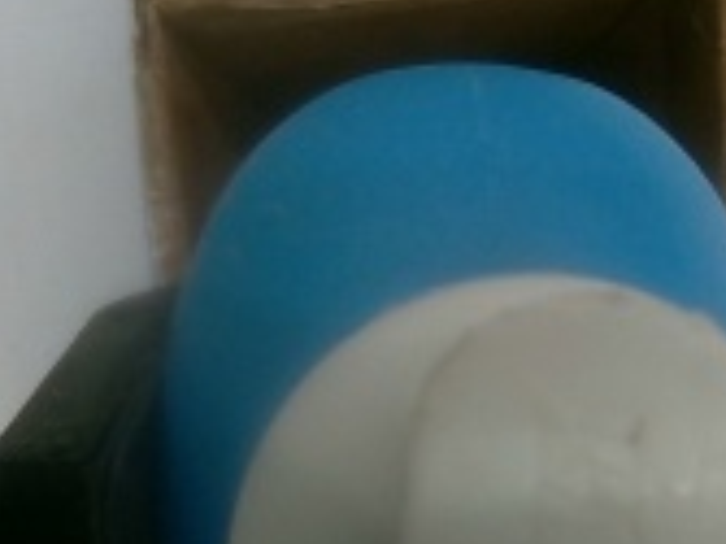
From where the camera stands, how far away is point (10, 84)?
0.332m

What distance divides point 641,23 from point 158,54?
0.092 m

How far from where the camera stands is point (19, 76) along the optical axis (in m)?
0.332

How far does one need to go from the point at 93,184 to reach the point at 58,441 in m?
0.270

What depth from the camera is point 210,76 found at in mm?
188

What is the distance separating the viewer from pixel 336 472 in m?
0.058

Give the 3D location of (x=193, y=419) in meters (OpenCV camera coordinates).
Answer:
(-0.014, 0.012, 0.078)

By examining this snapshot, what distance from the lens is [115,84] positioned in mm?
328

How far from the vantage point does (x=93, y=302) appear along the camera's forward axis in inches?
12.94

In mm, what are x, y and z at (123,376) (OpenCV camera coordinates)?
(-21, 9, 83)

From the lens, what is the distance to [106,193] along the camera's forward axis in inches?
12.92

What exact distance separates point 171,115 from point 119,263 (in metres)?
0.174

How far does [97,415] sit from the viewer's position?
0.248 feet

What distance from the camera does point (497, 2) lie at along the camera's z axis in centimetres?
16.7

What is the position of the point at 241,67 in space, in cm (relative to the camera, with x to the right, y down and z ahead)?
(-2.5, -4.1, 19.1)

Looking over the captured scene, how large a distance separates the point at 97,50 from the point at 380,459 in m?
0.300
